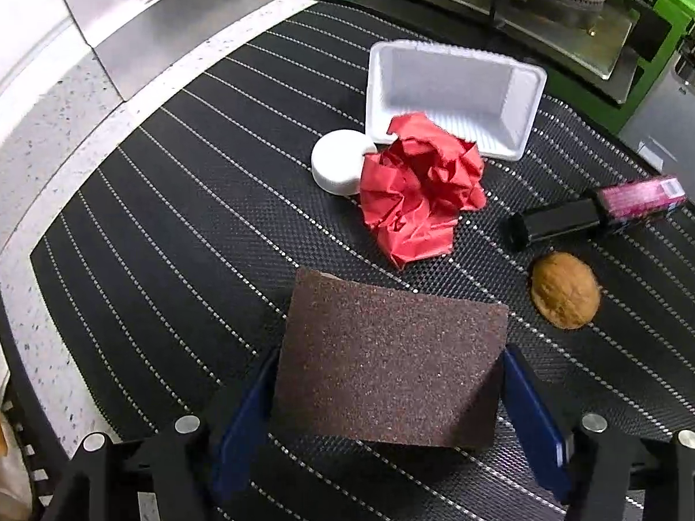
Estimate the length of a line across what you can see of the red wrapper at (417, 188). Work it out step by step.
Actual size ≈ 5.1 cm
Opposite edges: (378, 244), (456, 136)
Size in the image = √((456 - 378)² + (244 - 136)²) = 133 px
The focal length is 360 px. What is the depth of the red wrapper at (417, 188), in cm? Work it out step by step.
Depth = focal length × actual size / size in the image = 360 × 5.1 / 133 = 13.8 cm
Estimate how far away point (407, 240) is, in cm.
13.6
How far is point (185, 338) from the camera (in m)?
0.14
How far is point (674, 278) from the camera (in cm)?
15.9
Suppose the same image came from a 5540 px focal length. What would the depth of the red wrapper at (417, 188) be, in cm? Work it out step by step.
Depth = focal length × actual size / size in the image = 5540 × 5.1 / 133 = 212.4 cm
